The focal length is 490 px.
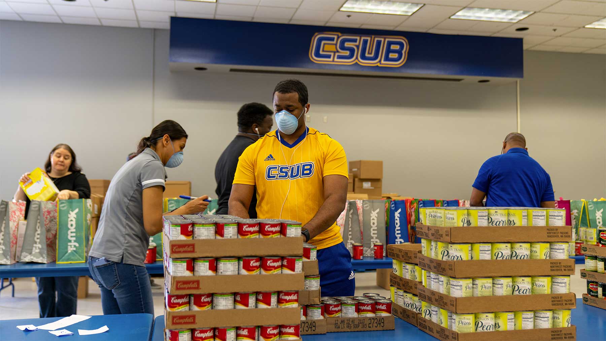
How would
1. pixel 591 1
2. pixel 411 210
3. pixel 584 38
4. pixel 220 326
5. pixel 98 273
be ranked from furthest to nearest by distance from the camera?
pixel 584 38 → pixel 591 1 → pixel 411 210 → pixel 98 273 → pixel 220 326

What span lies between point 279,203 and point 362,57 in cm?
587

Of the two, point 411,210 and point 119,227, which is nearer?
point 119,227

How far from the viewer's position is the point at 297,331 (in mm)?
1628

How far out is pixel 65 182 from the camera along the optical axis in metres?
4.27

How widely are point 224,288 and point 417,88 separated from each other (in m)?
7.69

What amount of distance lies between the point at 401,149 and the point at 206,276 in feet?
24.2

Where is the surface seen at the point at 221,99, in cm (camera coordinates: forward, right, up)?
(802, -135, 117)

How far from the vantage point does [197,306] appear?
5.11ft

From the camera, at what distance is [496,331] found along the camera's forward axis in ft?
5.89

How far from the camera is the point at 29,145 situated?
24.5ft

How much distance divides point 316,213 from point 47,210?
93.7 inches

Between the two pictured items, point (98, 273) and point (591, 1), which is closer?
point (98, 273)

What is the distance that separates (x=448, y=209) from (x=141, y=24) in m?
6.94

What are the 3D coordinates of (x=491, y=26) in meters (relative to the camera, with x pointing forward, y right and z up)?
(7.58, 2.94, 2.25)

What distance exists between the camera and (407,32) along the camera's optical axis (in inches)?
309

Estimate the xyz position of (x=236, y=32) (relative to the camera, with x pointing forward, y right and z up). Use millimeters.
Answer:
(7293, -991, 2061)

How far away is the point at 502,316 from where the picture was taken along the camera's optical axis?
180 cm

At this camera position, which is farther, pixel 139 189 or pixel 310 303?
pixel 139 189

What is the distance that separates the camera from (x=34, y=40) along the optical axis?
752cm

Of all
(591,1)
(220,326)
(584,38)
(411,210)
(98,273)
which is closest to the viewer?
(220,326)

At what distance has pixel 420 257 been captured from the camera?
199 cm

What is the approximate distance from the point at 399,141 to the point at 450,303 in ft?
23.0
